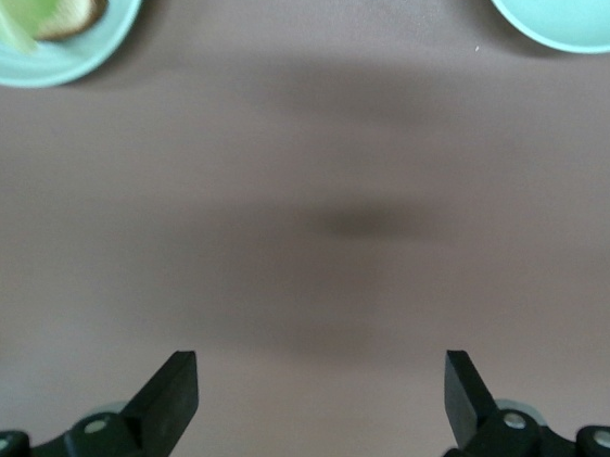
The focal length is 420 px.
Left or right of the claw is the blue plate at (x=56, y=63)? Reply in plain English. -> Horizontally, the blue plate at (x=56, y=63) is offset from the gripper to the left.
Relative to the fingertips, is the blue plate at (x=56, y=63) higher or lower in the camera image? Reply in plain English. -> The blue plate at (x=56, y=63) is higher in the camera image.
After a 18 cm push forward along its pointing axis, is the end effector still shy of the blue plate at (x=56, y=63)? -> No.
